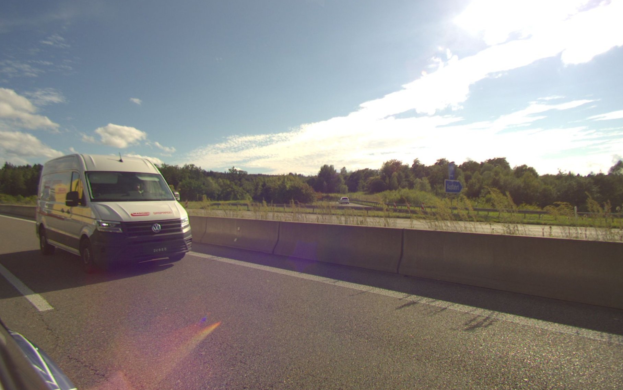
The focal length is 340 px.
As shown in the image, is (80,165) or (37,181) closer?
(80,165)

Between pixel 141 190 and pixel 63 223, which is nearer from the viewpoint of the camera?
pixel 63 223

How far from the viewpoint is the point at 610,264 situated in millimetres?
4565

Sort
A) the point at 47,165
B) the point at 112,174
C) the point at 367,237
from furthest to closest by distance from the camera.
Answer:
the point at 47,165 → the point at 112,174 → the point at 367,237

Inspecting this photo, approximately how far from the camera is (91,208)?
25.1ft

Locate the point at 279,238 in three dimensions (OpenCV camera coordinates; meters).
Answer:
(-0.84, 1.11, 8.88)

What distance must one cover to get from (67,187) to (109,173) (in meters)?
1.03

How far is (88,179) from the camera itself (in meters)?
8.53

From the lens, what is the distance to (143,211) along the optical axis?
8.17m

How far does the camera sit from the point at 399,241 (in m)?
6.65

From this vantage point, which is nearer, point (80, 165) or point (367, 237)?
point (367, 237)

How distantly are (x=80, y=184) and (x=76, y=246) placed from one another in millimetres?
1805

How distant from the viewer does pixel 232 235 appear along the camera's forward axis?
10239 mm

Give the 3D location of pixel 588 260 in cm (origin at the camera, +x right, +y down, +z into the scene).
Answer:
(386, 88, 476)

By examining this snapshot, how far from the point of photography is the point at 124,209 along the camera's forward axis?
794cm

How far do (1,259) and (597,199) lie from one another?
3852 inches

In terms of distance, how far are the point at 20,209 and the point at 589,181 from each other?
3981 inches

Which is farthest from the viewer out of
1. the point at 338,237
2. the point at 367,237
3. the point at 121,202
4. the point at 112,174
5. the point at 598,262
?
the point at 112,174

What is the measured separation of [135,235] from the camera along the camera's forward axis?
25.7 feet

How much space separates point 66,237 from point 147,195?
1.98 m

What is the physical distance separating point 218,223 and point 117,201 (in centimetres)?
324

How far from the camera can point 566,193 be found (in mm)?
78450

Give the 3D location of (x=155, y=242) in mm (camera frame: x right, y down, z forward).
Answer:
(-3636, 1074, 8025)
